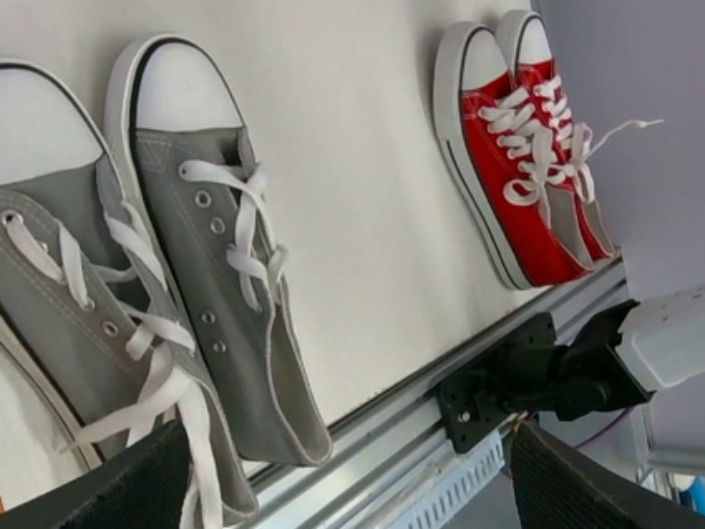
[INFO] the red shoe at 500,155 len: 0.24 metres
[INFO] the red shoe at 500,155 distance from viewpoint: 0.57 metres
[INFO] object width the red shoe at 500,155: 0.09 metres
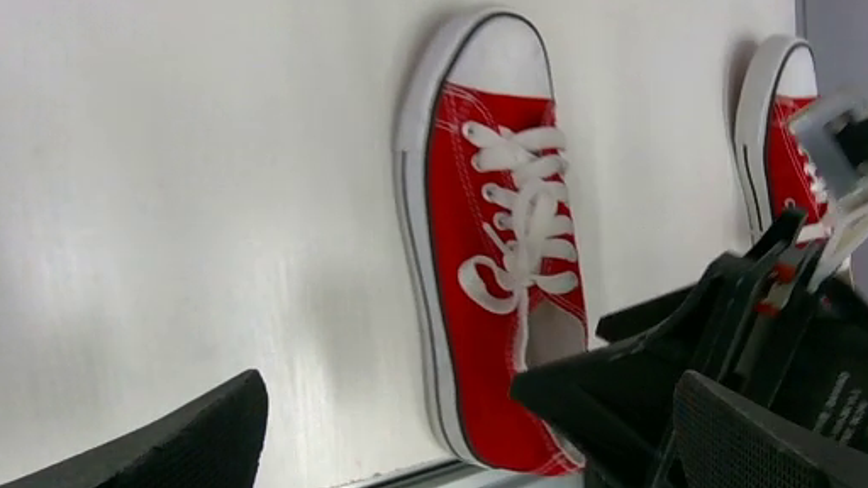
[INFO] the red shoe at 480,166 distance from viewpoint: 0.34 metres
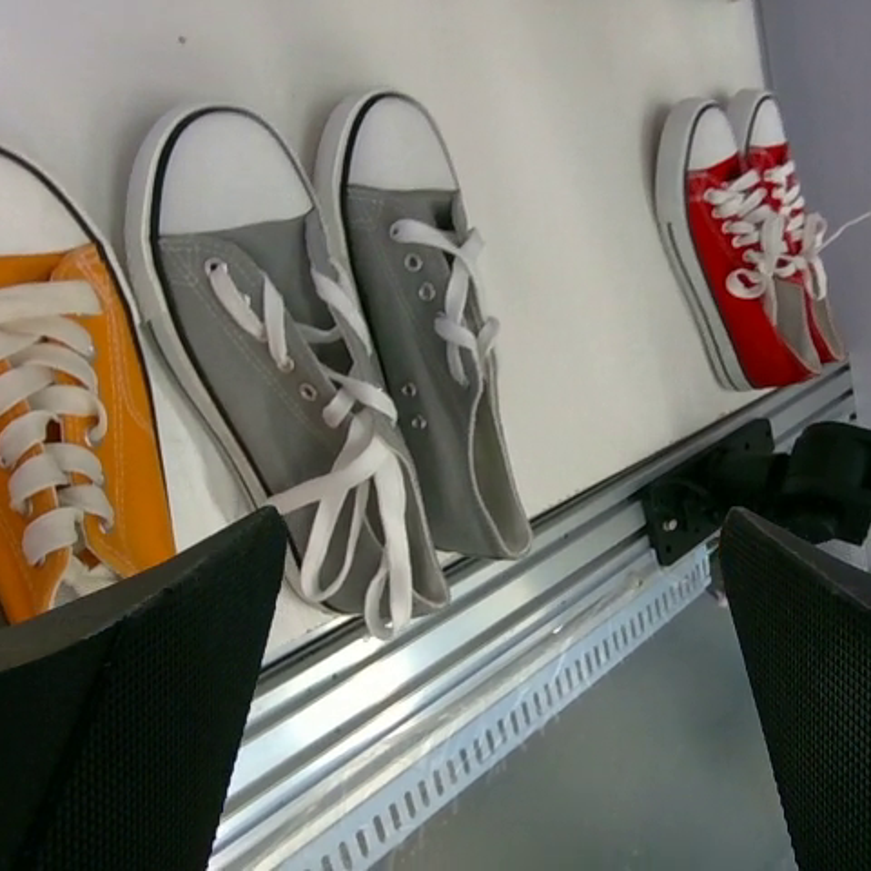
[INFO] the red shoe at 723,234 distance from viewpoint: 0.57 metres
